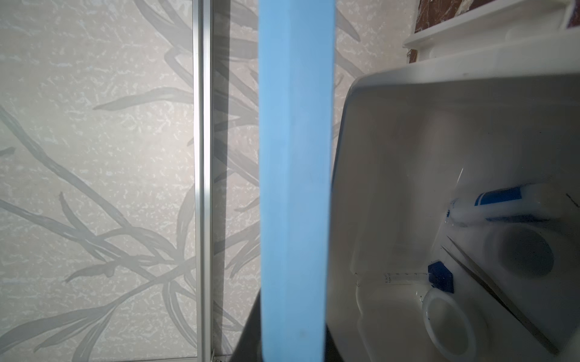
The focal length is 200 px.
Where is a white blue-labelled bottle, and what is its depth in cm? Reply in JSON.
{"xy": [530, 202], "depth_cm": 17.9}
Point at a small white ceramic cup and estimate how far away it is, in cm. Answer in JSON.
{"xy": [456, 326], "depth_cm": 24.1}
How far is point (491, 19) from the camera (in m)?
0.108
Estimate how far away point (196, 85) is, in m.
0.363
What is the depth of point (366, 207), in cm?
29.6
